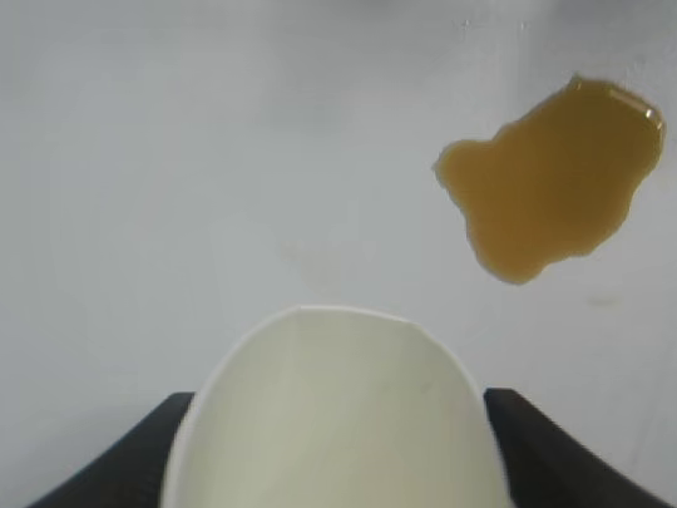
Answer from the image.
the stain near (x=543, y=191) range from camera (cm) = 22.3
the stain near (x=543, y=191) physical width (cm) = 5.1
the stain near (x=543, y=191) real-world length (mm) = 72
